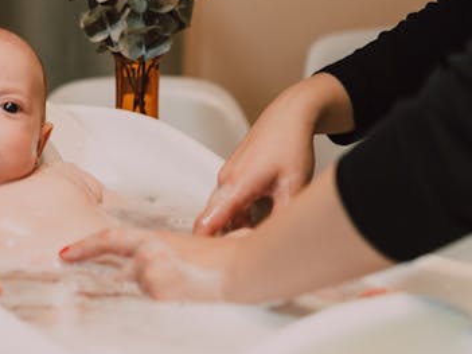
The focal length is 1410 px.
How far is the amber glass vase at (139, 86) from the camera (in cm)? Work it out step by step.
Edges: (116, 55), (157, 118)
True size ≈ 8.5 cm
Size in the image = √((157 − 116)² + (118 − 55)²) = 75 px
Distance from the camera = focal length × true size ÷ size in the image = 1410 × 8.5 ÷ 75 = 159.8 cm
